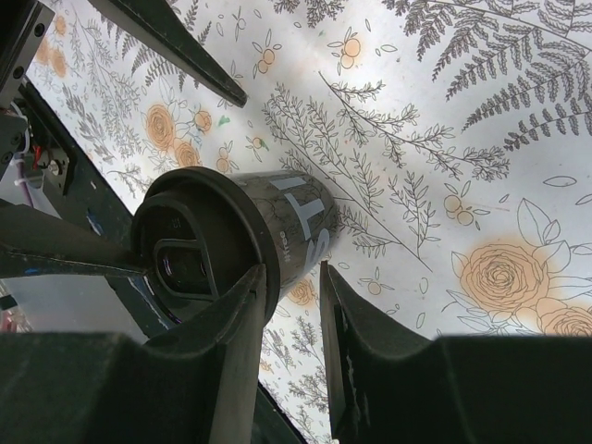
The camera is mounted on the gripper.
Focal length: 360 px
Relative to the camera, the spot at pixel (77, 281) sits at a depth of 52.5 centimetres.
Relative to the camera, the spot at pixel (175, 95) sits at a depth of 30.1 centimetres.
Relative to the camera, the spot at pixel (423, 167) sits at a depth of 20.4 centimetres.
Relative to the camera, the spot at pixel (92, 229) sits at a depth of 45.3 centimetres.
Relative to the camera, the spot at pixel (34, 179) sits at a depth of 51.0 centimetres.
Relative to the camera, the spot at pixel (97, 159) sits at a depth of 39.8 centimetres.
